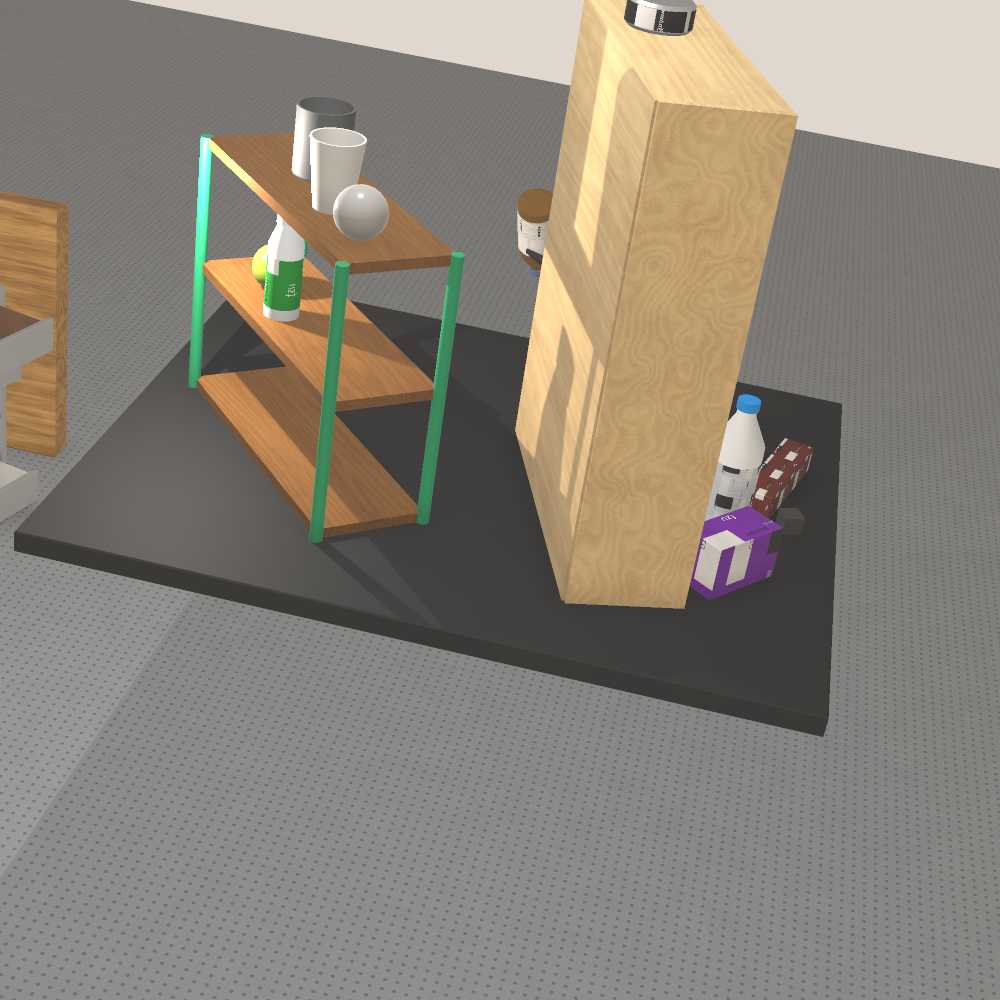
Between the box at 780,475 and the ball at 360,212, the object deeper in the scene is the box.
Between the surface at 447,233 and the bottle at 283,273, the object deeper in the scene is the surface at 447,233.
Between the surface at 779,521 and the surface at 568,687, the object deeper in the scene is the surface at 568,687.
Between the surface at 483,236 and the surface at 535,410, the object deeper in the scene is the surface at 483,236.
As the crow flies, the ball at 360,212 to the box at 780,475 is 0.75m.
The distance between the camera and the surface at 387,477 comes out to 2.27m.
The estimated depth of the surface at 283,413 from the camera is 2.39m.
